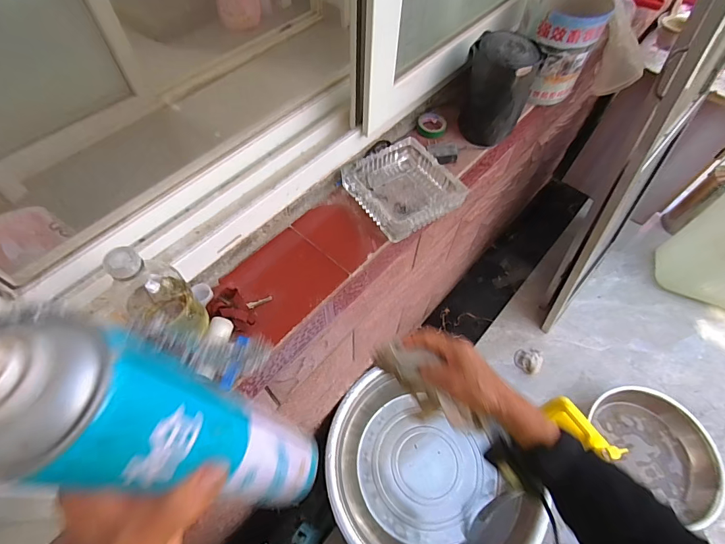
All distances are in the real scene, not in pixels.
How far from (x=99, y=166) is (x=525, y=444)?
2.015 meters

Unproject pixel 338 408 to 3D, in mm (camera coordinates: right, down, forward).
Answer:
(-71, 404, 1144)

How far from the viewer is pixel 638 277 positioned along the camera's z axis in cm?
168.3

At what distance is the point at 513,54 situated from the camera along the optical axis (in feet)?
1.928

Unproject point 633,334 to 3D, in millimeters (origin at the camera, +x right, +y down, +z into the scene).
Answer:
(1130, 263, 1608)

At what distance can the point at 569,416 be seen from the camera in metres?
1.079

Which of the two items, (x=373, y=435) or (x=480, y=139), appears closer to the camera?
(x=480, y=139)

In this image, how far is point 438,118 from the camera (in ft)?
2.358

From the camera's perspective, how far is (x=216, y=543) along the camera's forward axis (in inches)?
39.25

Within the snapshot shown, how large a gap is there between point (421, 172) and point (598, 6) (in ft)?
1.375

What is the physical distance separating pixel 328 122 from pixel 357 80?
8.8cm

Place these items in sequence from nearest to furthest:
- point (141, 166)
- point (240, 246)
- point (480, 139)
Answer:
point (240, 246)
point (480, 139)
point (141, 166)

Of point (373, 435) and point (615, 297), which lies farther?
point (615, 297)

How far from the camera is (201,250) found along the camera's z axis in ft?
1.603

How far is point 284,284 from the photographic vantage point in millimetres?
541

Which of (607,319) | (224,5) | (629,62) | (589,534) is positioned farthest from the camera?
(224,5)

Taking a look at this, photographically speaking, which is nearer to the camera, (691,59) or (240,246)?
(240,246)

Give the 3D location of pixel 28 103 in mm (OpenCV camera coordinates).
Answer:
(-1254, -632, 1443)

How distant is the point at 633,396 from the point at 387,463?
916 millimetres

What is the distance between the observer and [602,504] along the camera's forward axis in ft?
1.103

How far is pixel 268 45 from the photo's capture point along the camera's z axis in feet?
7.040

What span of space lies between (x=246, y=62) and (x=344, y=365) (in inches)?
73.97

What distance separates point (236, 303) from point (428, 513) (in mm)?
1102
